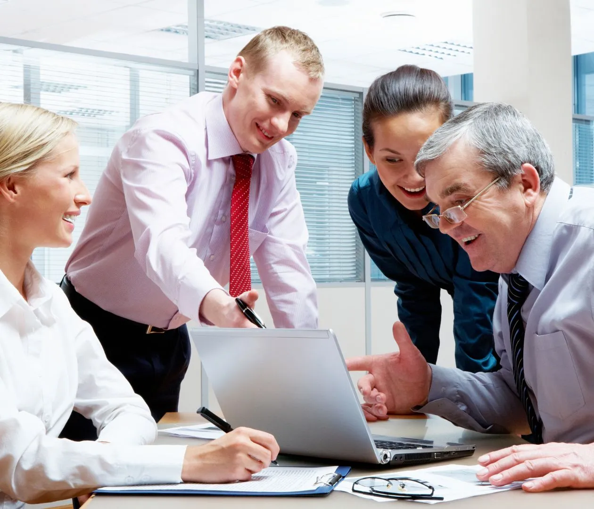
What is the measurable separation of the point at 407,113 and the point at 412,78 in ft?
0.40

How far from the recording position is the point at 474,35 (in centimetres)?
455

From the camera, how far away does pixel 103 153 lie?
11.8ft

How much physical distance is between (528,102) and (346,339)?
1.68m

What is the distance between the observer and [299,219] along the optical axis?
2174 mm

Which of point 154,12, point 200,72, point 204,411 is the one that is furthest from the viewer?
point 154,12

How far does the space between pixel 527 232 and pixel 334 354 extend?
1.87ft

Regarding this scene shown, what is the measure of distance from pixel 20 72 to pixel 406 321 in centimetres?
209

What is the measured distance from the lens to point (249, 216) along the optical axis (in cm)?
207

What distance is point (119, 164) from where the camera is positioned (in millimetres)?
1952

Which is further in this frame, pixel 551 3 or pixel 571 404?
pixel 551 3

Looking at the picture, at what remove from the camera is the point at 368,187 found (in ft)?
7.76

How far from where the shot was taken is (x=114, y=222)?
6.58 feet

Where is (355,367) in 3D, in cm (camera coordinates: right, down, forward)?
(13, 25, 168)

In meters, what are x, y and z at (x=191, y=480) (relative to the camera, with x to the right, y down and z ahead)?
(-0.16, 0.34, 1.14)

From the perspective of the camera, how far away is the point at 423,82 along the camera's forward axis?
2002 millimetres

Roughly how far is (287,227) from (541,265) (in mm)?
862

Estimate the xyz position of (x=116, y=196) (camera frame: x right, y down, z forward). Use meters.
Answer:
(-0.48, -0.15, 2.00)

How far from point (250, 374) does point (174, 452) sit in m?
0.20

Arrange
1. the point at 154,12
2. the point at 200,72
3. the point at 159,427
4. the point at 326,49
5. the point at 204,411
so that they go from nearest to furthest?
1. the point at 204,411
2. the point at 159,427
3. the point at 200,72
4. the point at 154,12
5. the point at 326,49

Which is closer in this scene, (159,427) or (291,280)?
(159,427)

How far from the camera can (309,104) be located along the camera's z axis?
194 cm

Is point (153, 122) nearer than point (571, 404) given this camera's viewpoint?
No
